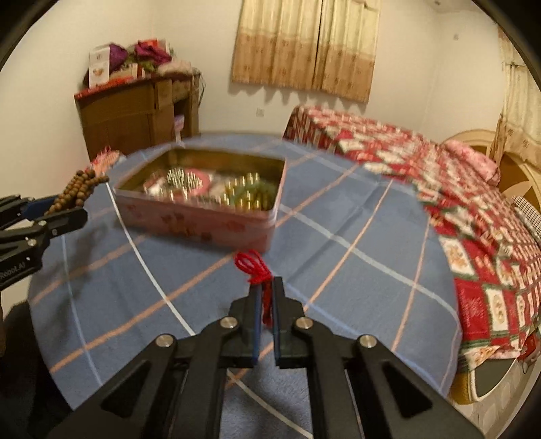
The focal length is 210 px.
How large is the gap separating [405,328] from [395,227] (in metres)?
0.16

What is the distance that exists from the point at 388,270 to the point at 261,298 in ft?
0.58

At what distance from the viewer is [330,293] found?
182 millimetres

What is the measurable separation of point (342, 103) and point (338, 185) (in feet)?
7.32

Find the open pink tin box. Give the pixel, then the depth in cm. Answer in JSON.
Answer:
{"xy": [203, 225], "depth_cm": 20.2}

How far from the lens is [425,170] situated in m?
0.50

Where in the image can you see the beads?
(79,189)

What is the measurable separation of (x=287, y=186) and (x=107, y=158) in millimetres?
1154

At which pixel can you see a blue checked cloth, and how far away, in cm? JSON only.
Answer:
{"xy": [338, 243], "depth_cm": 23.4}

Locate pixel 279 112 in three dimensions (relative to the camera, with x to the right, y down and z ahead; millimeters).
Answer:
(173, -1306, 2022)

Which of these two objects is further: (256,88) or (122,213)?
(256,88)

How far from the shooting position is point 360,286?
0.616 ft

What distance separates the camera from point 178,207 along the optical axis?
194 mm

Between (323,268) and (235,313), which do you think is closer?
(235,313)

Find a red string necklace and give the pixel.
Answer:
(253, 267)

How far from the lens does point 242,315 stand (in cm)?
8.4

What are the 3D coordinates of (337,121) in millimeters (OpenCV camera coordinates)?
(359, -531, 867)

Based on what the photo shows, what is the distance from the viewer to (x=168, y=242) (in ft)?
0.70

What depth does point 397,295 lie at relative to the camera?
0.18 m

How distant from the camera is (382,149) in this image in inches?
22.34
